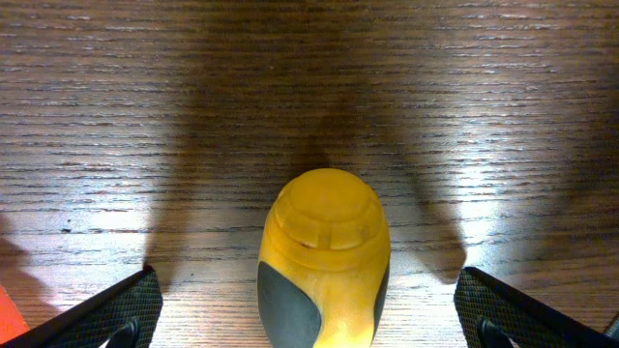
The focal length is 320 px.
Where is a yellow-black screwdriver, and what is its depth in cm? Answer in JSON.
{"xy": [325, 250], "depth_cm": 5.6}
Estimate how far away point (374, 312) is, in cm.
6.4
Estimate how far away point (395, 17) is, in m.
0.062
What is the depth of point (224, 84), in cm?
6.8
